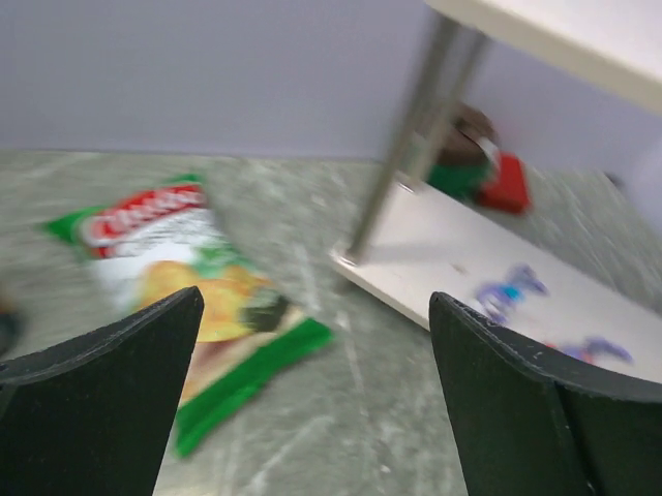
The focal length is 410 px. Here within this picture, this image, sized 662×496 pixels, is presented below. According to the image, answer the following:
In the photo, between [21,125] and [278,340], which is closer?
[278,340]

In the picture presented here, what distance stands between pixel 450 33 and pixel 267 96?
350 mm

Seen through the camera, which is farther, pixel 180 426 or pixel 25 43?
pixel 25 43

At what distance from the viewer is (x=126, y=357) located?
0.313 ft

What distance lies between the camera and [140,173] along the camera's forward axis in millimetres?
562

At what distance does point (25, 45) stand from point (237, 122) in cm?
25.1

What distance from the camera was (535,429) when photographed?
0.238 ft

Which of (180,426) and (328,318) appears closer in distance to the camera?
(180,426)

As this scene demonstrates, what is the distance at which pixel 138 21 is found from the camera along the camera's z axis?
449mm

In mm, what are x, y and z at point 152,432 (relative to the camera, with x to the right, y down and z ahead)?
(-49, 50, 110)

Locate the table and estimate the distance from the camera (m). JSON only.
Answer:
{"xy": [341, 414], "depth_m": 0.417}

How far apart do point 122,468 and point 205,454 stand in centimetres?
31.6

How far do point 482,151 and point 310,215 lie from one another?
0.847 ft

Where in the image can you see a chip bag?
(196, 280)

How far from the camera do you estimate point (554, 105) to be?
656 millimetres

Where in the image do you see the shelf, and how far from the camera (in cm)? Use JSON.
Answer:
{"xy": [454, 247], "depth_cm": 50.4}

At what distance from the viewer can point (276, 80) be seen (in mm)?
540

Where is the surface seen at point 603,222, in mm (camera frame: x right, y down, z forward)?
(480, -49, 703)

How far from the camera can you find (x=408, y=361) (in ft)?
1.538

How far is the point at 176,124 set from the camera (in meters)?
0.568
